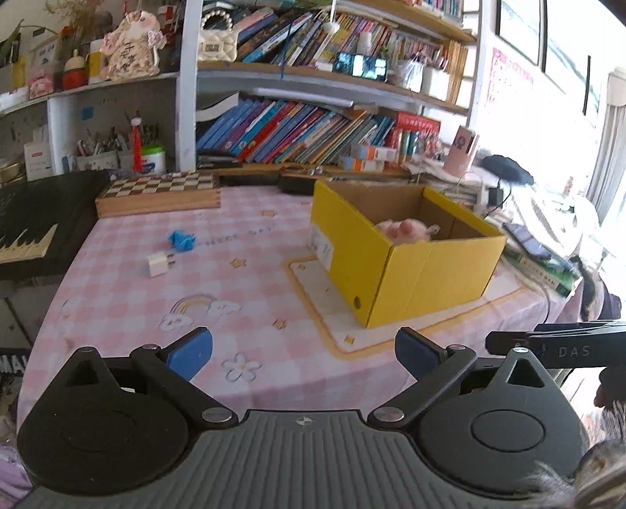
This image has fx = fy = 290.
So which is further, the spot at x=304, y=320 or the spot at x=503, y=150? The spot at x=503, y=150.
What distance is the spot at x=273, y=301 from the camera at? Roughly is fine. ~38 centimetres.
Range to the spot at x=185, y=157? Roughly is fine. ~66 centimetres.
